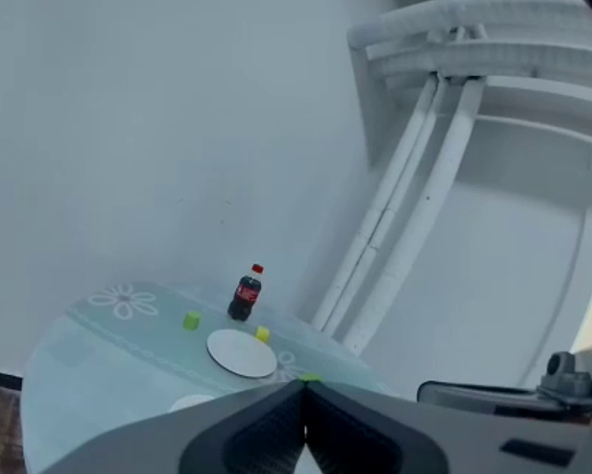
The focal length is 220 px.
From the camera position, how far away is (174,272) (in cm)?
74.1

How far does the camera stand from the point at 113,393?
183 mm

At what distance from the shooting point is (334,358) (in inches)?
22.88

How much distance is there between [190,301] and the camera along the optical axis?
1.745 ft

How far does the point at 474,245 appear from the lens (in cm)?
68.6

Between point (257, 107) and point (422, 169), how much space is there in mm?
654

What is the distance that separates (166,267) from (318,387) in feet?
2.60

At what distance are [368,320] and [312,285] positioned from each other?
45.9 cm

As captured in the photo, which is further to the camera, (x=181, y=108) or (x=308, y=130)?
(x=308, y=130)

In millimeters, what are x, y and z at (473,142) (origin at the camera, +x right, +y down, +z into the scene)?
(780, -457, 819)

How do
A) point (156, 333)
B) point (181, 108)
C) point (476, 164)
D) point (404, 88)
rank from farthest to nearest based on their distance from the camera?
point (404, 88) → point (476, 164) → point (181, 108) → point (156, 333)

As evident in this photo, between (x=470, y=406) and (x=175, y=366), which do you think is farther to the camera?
(x=175, y=366)

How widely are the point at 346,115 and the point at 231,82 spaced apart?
55.4 cm

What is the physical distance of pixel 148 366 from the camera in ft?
0.85

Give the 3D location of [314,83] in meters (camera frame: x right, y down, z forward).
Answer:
(0.075, -0.662, 0.879)

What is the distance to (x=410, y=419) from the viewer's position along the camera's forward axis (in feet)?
0.18

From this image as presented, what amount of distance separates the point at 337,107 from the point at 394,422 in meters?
1.15

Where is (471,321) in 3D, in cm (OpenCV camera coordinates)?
(60.9, 26.8, 59.9)

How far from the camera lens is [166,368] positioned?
274 millimetres

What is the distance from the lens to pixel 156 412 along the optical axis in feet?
0.63

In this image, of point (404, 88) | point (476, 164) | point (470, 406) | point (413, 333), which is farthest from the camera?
point (404, 88)

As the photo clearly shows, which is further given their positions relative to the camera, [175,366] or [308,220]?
[308,220]

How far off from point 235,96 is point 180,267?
0.64 metres
